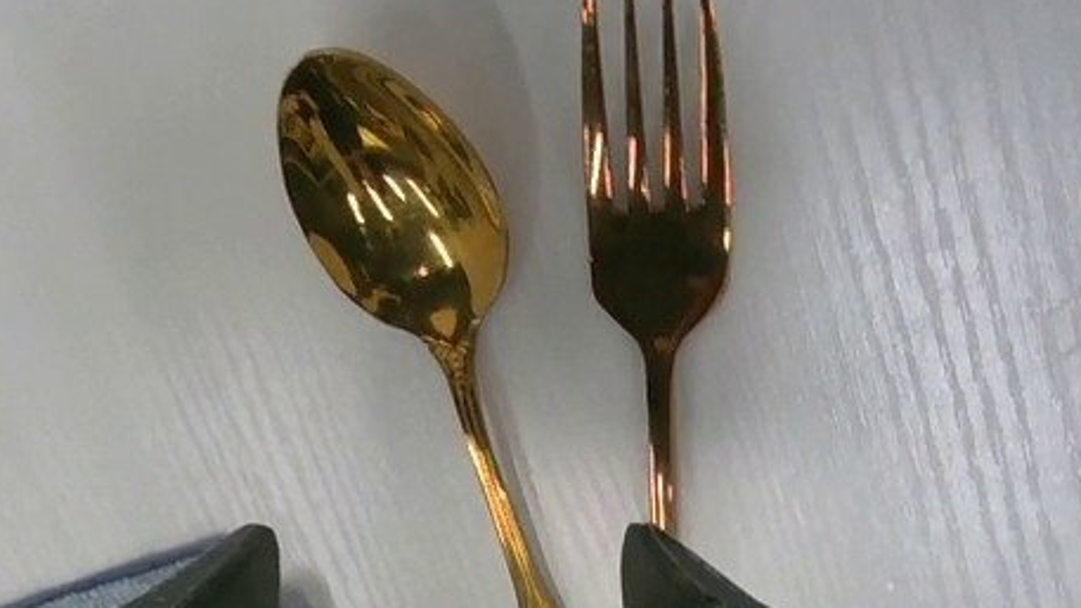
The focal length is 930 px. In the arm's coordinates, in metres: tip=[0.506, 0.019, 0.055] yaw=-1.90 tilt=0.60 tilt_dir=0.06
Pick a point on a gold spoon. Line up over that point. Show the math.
Gold spoon: pixel (424, 289)
Spot straight below the gripper: (487, 475)
Offset right in the image ≈ -0.007 m
Offset up in the image ≈ 0.038 m
Image right, in the arm's axes = (cos(yaw), sin(yaw)) = (cos(-1.90), sin(-1.90)) = (-0.323, -0.946)
Image up, in the arm's axes = (-sin(yaw), cos(yaw)) = (0.946, -0.323)
Move = offset right * image right + offset up * image up = -0.007 * (-0.323, -0.946) + 0.038 * (0.946, -0.323) = (0.038, -0.006) m
Target = tip + move = (0.506, 0.019) + (0.038, -0.006) = (0.544, 0.013) m
Length of the move = sqrt(0.038^2 + (-0.006)^2) = 0.038 m
Lined up to begin with (within 0.02 m)? 0.038 >= 0.02, so no
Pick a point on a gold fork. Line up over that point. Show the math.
Gold fork: pixel (656, 242)
Spot straight below the gripper: (487, 475)
Offset right in the image ≈ 0.028 m
Offset up in the image ≈ 0.044 m
Image right, in the arm's axes = (cos(yaw), sin(yaw)) = (cos(-1.90), sin(-1.90)) = (-0.323, -0.946)
Image up, in the arm's axes = (-sin(yaw), cos(yaw)) = (0.946, -0.323)
Move = offset right * image right + offset up * image up = 0.028 * (-0.323, -0.946) + 0.044 * (0.946, -0.323) = (0.033, -0.041) m
Target = tip + move = (0.506, 0.019) + (0.033, -0.041) = (0.539, -0.022) m
Length of the move = sqrt(0.033^2 + (-0.041)^2) = 0.053 m
Lined up to begin with (within 0.02 m)? 0.053 >= 0.02, so no
